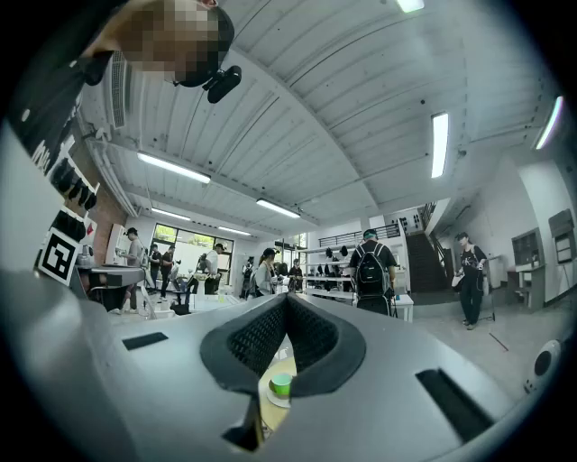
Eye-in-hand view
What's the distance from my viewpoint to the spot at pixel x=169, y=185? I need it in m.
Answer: 2.47m
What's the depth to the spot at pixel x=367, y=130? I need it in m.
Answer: 1.40m
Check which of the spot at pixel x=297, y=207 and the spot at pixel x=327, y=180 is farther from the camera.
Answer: The spot at pixel x=297, y=207
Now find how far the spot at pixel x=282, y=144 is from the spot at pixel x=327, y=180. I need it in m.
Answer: 1.14m
